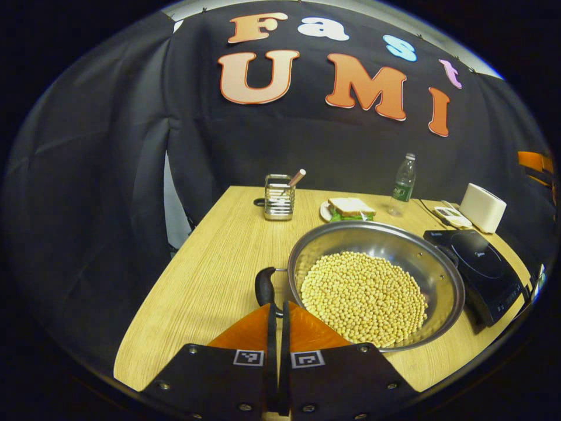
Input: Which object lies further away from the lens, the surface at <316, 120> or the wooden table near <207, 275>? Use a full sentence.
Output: Checking the surface at <316, 120> against the wooden table near <207, 275>, the farther from the camera turns out to be the surface at <316, 120>.
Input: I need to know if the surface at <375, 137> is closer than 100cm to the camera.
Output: Yes.
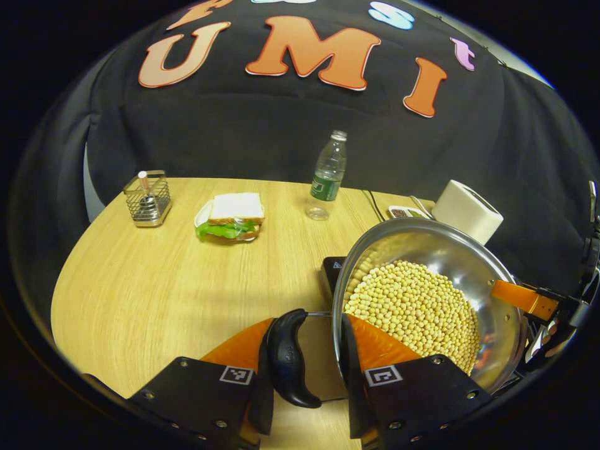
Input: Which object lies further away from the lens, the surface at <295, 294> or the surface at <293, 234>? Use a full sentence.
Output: Checking the surface at <295, 294> against the surface at <293, 234>, the farther from the camera turns out to be the surface at <293, 234>.
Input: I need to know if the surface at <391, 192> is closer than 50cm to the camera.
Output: No.
